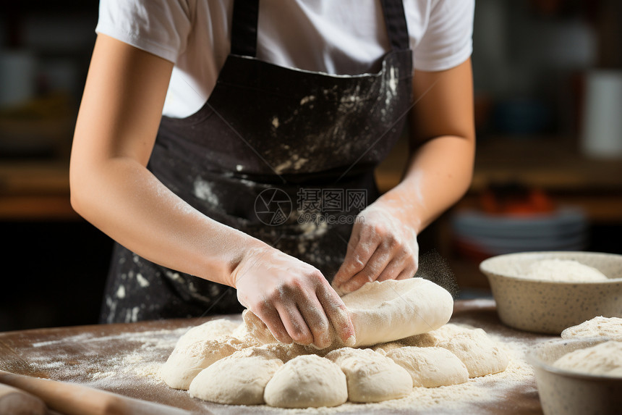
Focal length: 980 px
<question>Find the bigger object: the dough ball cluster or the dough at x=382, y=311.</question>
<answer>The dough ball cluster.</answer>
